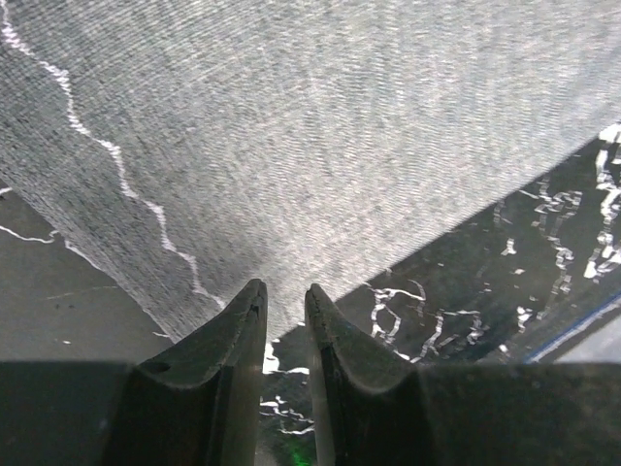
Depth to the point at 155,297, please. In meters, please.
About 0.158 meters
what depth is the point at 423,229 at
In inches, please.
About 8.0 inches
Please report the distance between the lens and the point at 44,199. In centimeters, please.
About 11.9 centimeters
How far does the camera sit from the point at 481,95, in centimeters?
About 16.4 centimeters
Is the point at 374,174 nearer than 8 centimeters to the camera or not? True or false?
False
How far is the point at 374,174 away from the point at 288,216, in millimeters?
About 37 millimeters
